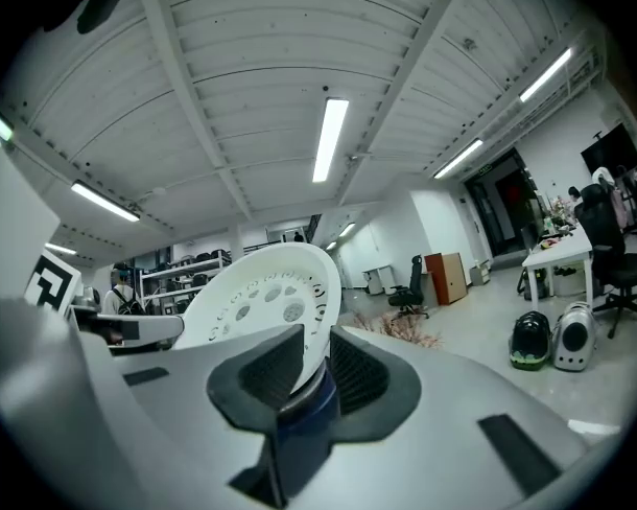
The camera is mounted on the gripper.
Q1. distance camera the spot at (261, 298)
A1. 0.22 meters.

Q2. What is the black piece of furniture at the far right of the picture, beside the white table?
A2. It is a black office chair.

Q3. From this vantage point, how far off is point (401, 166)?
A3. 2.72 meters.

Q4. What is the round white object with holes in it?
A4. It looks like a white plate or shallow strainer with holes in it.

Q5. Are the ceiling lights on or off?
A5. They are on.

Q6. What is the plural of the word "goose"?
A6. Geese

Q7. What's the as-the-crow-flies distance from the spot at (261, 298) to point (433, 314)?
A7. 3.06 meters.

